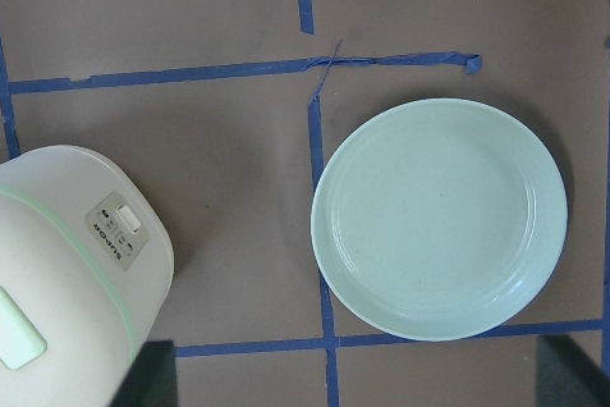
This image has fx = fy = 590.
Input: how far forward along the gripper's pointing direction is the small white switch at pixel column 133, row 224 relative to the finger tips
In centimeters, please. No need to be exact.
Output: approximately 25 centimeters
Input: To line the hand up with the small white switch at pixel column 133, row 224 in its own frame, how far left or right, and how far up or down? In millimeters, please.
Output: 135 millimeters left, then 27 millimeters down
